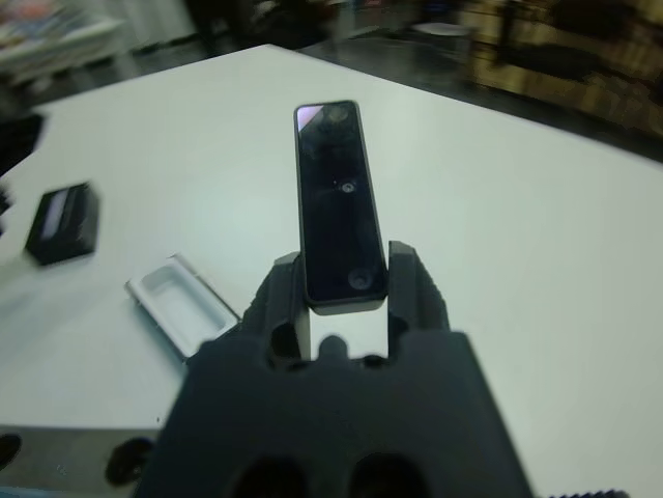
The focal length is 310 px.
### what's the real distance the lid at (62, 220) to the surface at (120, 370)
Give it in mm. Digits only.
207

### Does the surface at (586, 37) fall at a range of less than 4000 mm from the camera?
Yes

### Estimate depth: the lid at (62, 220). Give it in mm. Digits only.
325

